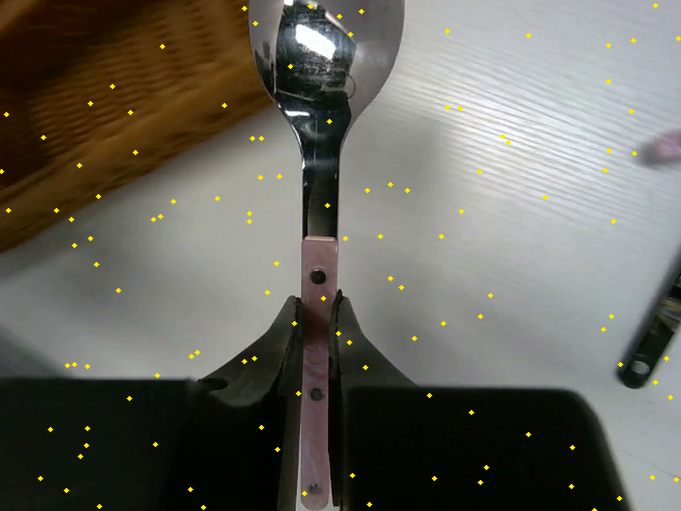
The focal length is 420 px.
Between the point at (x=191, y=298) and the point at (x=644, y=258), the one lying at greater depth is the point at (x=191, y=298).
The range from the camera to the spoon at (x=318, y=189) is 12.5 centimeters.
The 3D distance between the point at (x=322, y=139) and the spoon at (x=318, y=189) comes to 1.4 centimeters.
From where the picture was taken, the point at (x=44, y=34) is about 26.7 centimeters away.
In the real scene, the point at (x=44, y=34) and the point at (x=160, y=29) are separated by 7.0 centimeters, point to point.
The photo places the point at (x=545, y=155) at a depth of 22.0 centimeters.
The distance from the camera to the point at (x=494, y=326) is 23.4 centimeters.
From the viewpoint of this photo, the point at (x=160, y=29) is 27.9 centimeters away.
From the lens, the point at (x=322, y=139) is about 11.9 centimeters away.
